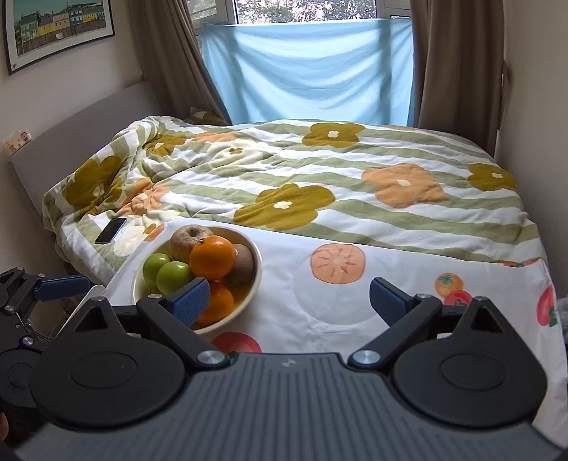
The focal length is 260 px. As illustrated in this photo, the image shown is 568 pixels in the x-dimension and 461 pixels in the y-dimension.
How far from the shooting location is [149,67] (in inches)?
56.25

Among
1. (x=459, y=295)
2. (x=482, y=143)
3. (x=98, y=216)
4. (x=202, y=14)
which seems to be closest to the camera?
(x=459, y=295)

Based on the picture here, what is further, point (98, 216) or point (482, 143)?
point (482, 143)

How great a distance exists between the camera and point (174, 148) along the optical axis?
1195 millimetres

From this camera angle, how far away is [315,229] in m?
0.688

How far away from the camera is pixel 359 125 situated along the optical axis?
1.182 metres

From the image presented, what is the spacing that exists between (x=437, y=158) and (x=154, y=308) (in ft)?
3.637

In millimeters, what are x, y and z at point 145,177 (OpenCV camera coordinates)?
(-619, -178, 1035)

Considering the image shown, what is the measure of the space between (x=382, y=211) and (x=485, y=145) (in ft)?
3.266

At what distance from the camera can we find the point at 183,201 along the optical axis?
917mm

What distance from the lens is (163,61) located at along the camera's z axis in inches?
55.56

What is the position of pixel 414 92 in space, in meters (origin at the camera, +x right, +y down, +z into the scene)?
(0.704, -0.695, 1.221)

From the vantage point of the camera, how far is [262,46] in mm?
1364

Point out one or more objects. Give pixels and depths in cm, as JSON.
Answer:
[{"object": "flowered quilt", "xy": [320, 170], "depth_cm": 94.2}, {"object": "black phone", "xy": [111, 231], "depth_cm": 81.0}, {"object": "cloth-covered table", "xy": [320, 312], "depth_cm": 31.9}, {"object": "kiwi", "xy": [243, 262], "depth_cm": 35.1}]

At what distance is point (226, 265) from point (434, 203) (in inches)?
27.44

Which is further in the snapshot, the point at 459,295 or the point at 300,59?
the point at 300,59

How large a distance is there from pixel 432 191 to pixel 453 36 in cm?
86.7

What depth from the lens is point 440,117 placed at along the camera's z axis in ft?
3.899
